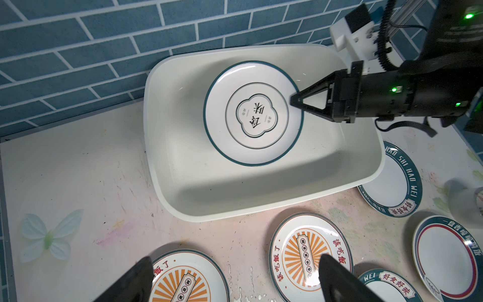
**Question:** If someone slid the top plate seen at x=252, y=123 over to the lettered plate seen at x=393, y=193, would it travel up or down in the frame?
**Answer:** down

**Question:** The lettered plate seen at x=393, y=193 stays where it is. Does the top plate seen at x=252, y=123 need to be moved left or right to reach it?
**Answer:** right

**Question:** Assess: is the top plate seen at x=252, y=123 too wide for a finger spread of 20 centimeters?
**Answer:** no

